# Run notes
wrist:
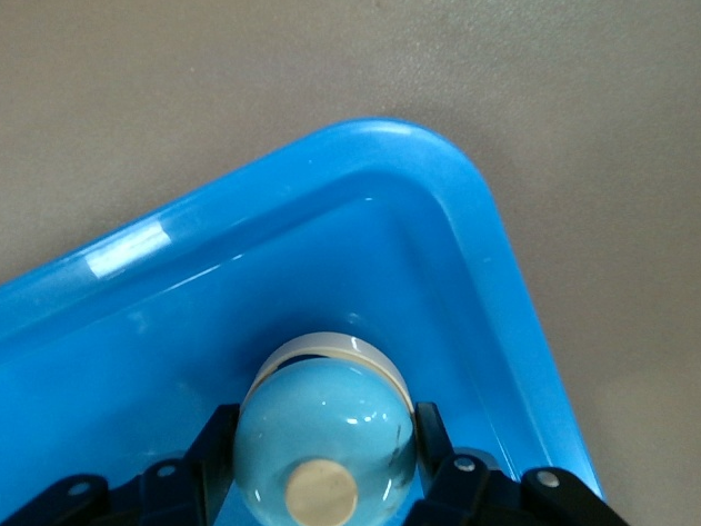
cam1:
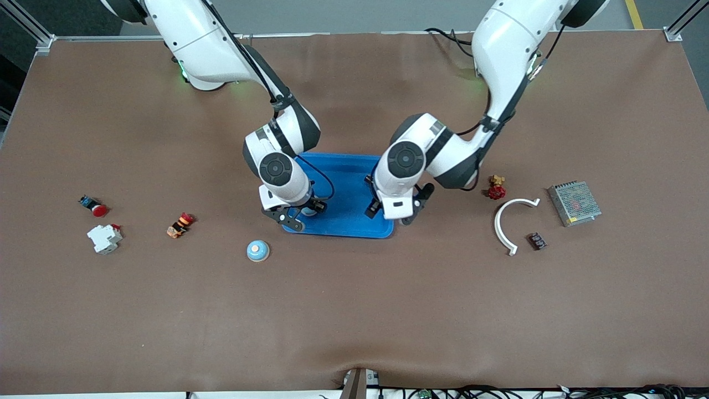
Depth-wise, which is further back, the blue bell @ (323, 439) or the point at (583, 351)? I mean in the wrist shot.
That's the point at (583, 351).
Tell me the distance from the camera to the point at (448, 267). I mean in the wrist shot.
Its depth is about 138 millimeters.
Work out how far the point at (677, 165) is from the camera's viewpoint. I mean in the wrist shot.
Roughly 150 millimeters.
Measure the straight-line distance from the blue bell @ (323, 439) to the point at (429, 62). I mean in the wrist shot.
Just about 122 millimeters.
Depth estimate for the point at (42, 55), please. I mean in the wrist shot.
141 millimeters.
